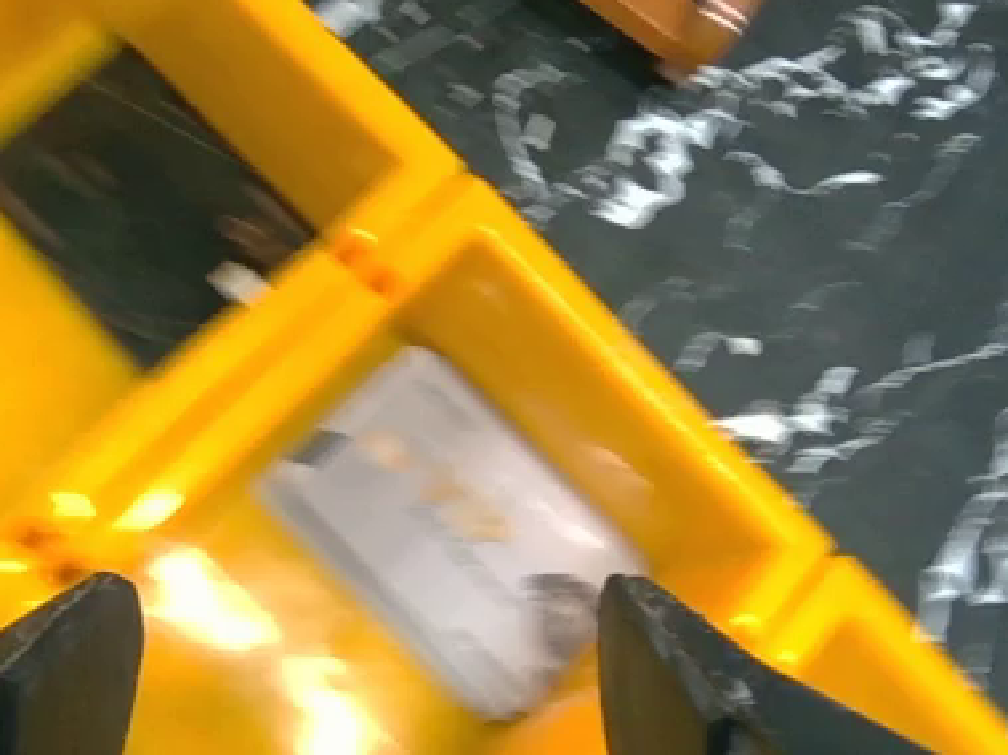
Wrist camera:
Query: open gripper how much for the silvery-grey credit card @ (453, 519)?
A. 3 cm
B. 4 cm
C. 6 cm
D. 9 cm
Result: C
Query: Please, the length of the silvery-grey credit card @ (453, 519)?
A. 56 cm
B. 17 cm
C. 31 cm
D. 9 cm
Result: D
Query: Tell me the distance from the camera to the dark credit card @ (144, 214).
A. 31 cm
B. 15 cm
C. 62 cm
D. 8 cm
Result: A
